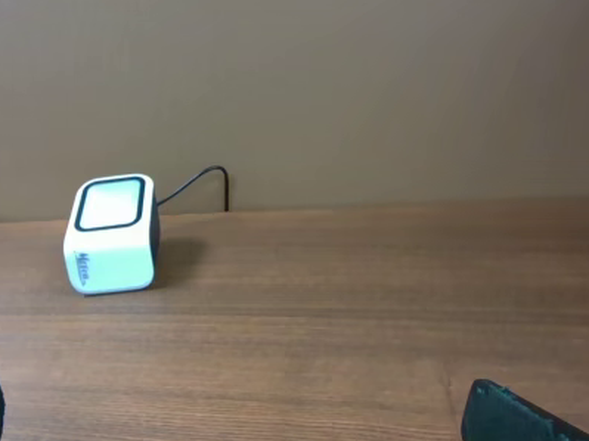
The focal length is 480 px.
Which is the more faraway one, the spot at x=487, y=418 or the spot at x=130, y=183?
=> spot at x=130, y=183
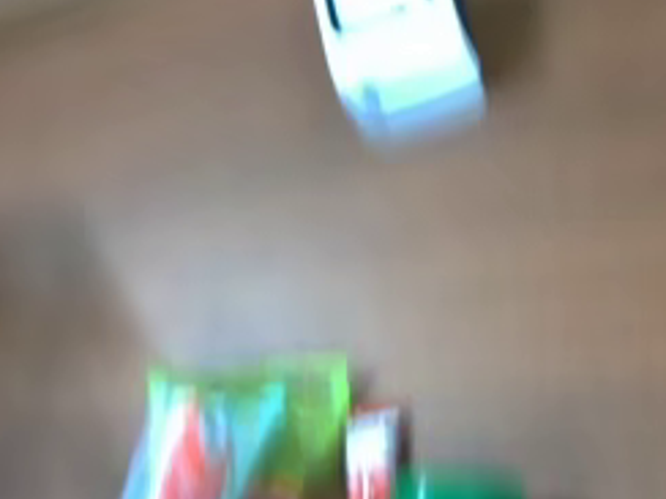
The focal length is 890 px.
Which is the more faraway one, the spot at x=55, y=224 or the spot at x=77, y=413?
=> spot at x=55, y=224
